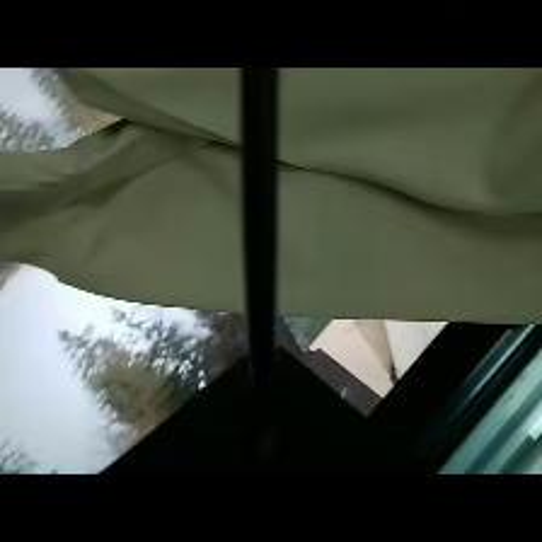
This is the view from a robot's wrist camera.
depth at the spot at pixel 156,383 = 385 millimetres.
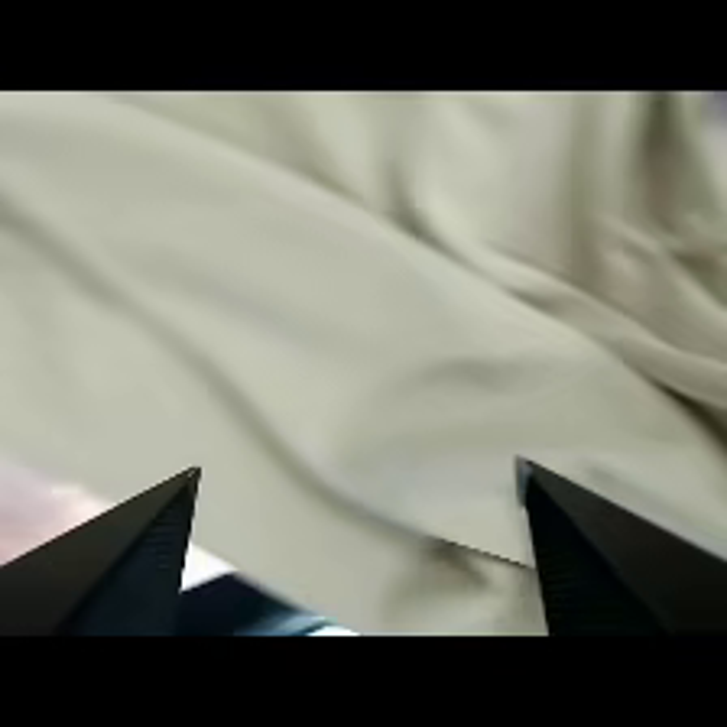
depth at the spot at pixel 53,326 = 389 millimetres.
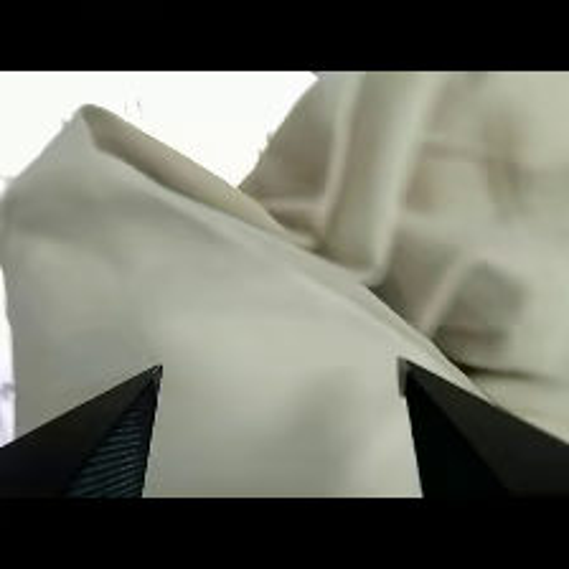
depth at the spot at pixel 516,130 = 299 millimetres.
